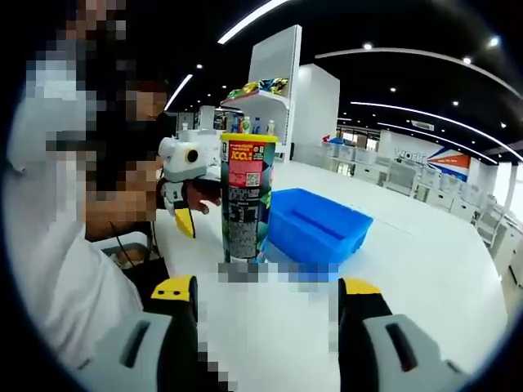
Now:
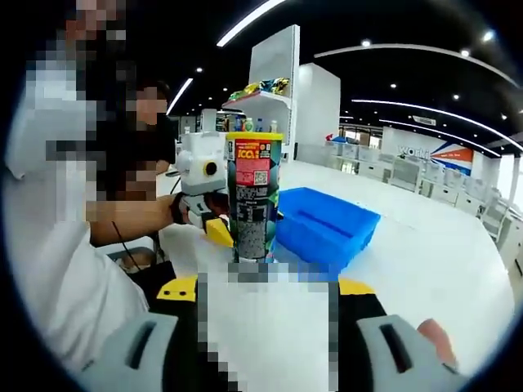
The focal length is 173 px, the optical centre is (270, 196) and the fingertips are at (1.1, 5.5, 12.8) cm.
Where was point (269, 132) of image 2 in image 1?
[265, 133]
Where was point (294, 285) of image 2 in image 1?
[284, 285]
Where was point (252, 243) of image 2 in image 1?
[243, 243]
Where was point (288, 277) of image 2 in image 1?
[277, 277]
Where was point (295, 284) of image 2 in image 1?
[285, 284]
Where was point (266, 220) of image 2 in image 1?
[257, 220]
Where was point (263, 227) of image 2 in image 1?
[254, 228]
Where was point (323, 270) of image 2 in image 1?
[312, 271]
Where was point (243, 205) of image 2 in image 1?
[234, 205]
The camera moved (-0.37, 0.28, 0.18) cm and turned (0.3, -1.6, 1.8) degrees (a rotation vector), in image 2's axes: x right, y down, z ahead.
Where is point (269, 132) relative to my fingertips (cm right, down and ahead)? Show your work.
Match in image 1: (265, 133)
Lens distortion: small
Corrected for the turn = (265, 133) rotated by (-0.3, 1.6, -1.8) degrees = (268, 134)
Disparity in y = 134 - 132 = 2 px, too small to triangulate
Depth ≈ 20.7 cm
Right of the camera ≈ -0.1 cm
Down from the camera ≈ -8.1 cm
From the fingertips = (right, down, depth) - fingertips = (-0.1, -8.1, 20.7) - (1.1, 5.5, 12.8) = (-1.2, -13.6, 7.9) cm
Between the fingers? no
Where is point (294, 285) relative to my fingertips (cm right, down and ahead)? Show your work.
Match in image 1: (284, 285)
Lens distortion: small
Corrected for the turn = (284, 285) rotated by (-0.3, 1.6, -1.8) degrees = (292, 286)
Disparity in x = 292 - 294 = -2 px, too small to triangulate
Depth ≈ 22.3 cm
Right of the camera ≈ 3.5 cm
Down from the camera ≈ 12.7 cm
From the fingertips = (right, down, depth) - fingertips = (3.5, 12.7, 22.3) - (1.1, 5.5, 12.8) = (2.4, 7.2, 9.5) cm
Between the fingers? no
